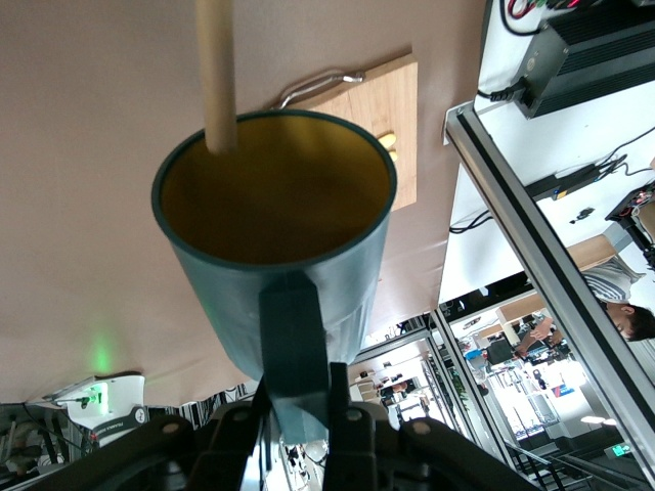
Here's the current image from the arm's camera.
The direct distance between the cup near (275, 205) and the handle near (294, 349) works out to 9.0 centimetres.
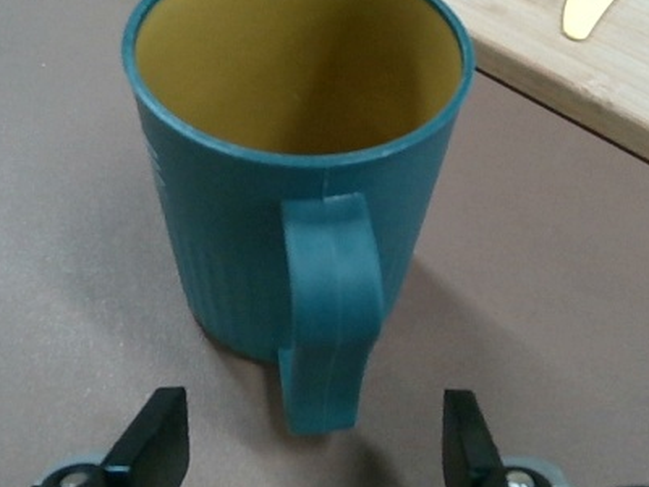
The direct distance between the spot at pixel (606, 358) and the spot at pixel (55, 321) works out to 18.1 centimetres.
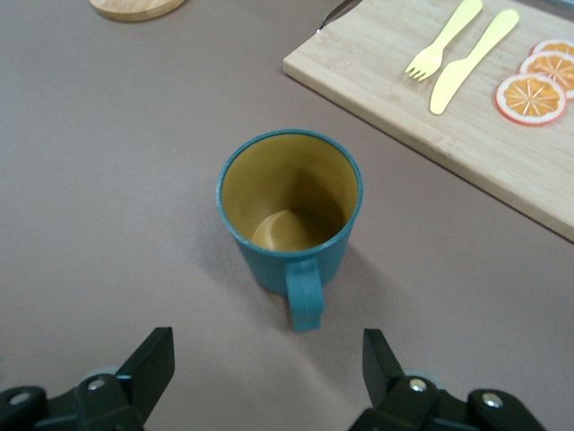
The direct distance between the cup near (289, 216) and the spot at pixel (380, 212) works out to 7.7 centimetres.
